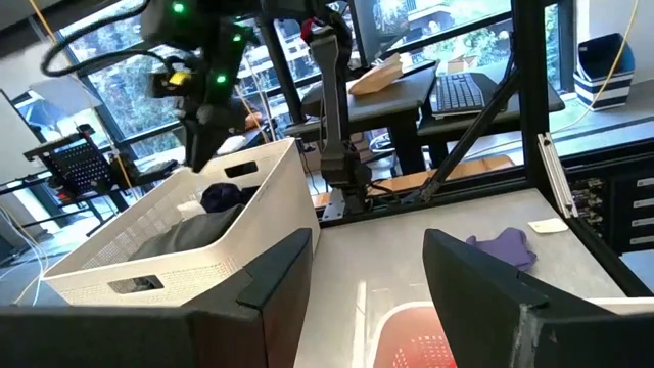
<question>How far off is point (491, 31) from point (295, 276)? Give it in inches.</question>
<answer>Around 140.6 in.</answer>
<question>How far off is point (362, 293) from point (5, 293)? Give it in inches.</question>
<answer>Around 164.7 in.</answer>
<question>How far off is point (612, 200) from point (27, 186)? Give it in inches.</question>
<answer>Around 190.0 in.</answer>
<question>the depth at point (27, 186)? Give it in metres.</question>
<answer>Around 3.556 m.</answer>
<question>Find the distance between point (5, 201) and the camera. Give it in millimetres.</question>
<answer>Around 3682 mm.</answer>
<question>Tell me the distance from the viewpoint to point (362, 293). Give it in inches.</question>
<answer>Around 21.6 in.</answer>
